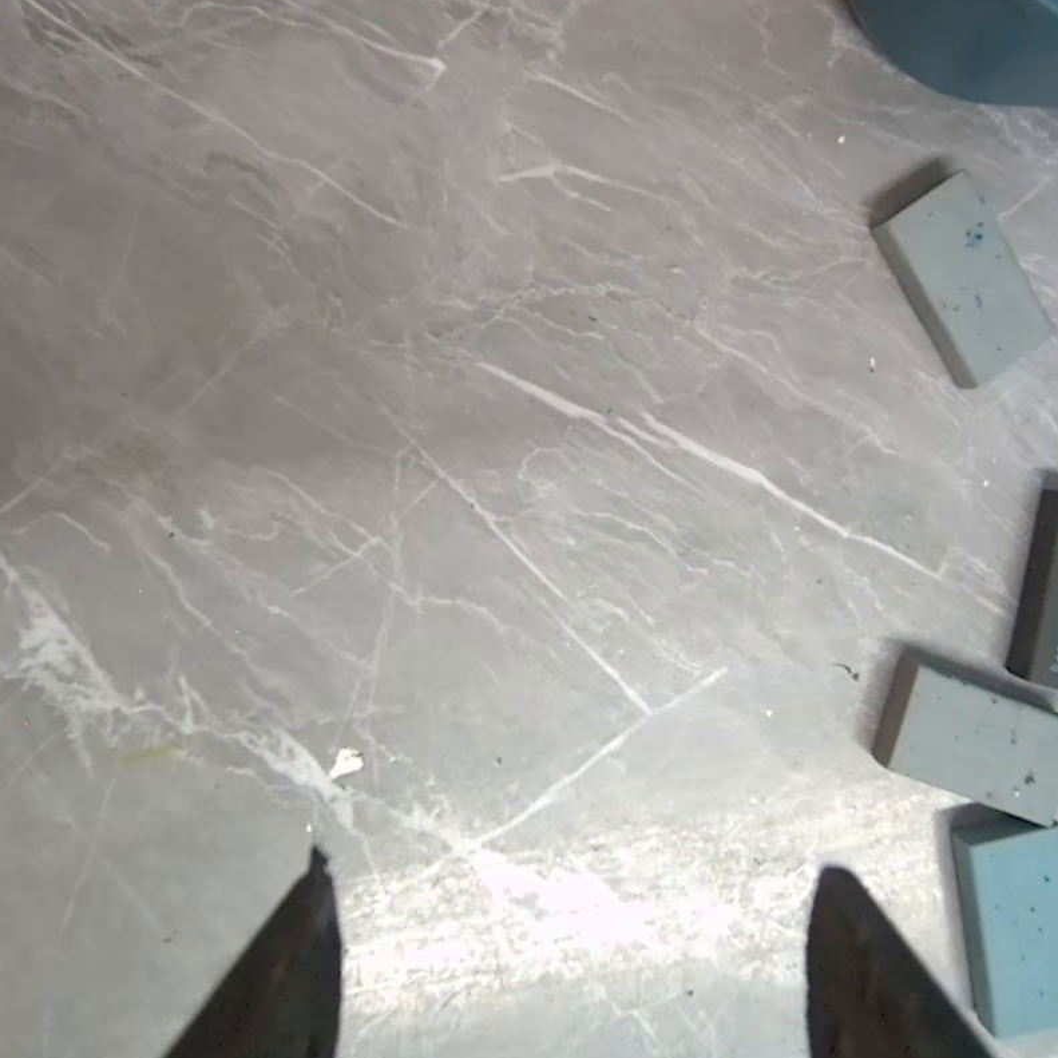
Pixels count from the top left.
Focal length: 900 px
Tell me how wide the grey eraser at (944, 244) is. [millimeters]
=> 27
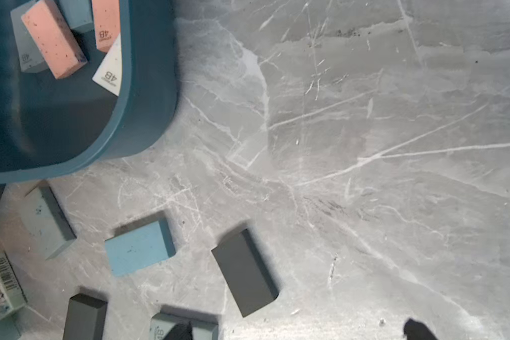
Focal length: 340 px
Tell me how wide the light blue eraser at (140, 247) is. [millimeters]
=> 25
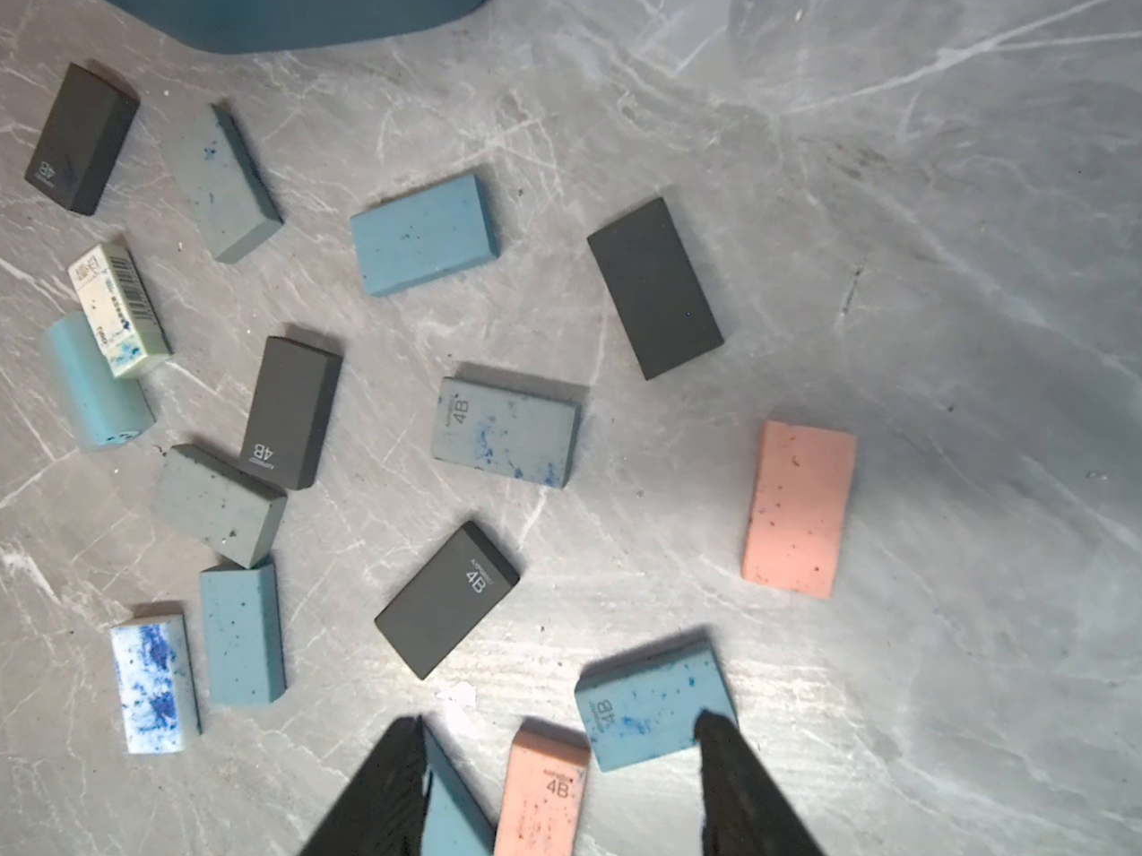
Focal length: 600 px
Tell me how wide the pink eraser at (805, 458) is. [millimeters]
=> 25
